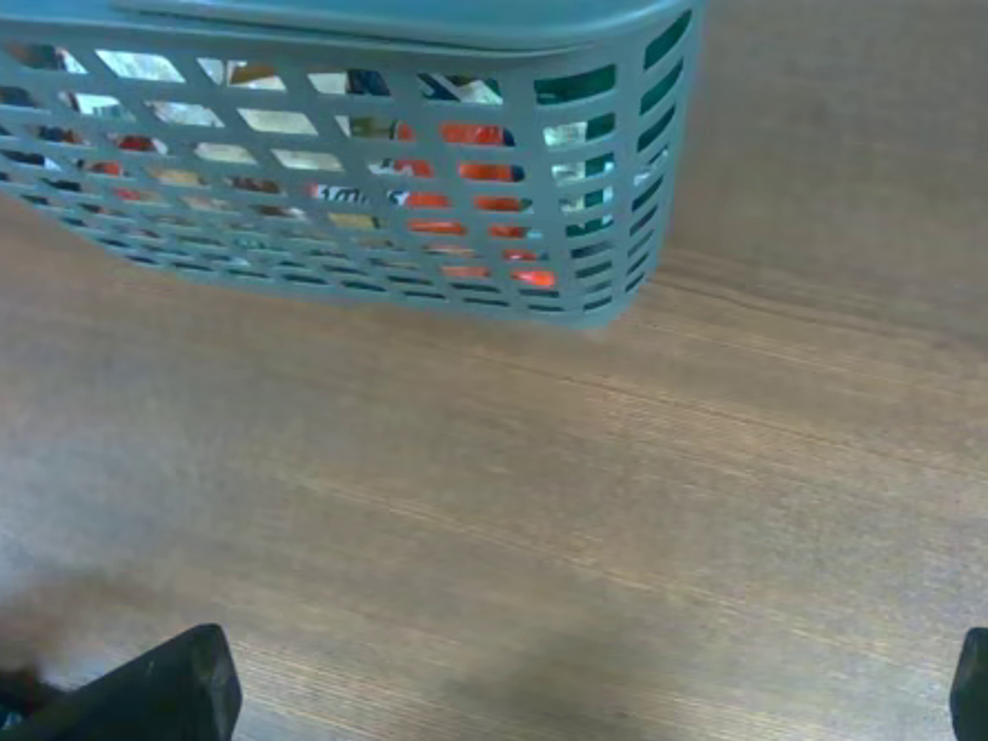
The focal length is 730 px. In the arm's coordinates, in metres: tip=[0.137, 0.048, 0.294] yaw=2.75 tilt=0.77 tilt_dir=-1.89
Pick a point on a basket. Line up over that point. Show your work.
Basket: pixel (408, 152)
Going straight down, the gripper lands at: (638, 657)
Gap right in the picture ≈ -0.077 m
Gap up in the picture ≈ 0.169 m
Picture right, in the arm's axes = (cos(yaw), sin(yaw)) = (cos(2.75), sin(2.75)) = (-0.924, 0.382)
Picture up, in the arm's axes = (-sin(yaw), cos(yaw)) = (-0.382, -0.924)
Move = gap right · picture right + gap up · picture up = -0.077 · (-0.924, 0.382) + 0.169 · (-0.382, -0.924) = (0.007, -0.186) m
Target = tip + move = (0.137, 0.048) + (0.007, -0.186) = (0.144, -0.138) m
Distance to move = √(0.007² + (-0.186)²) = 0.186 m
Already lined up (within 0.02 m)? 0.186 ≥ 0.02, so no
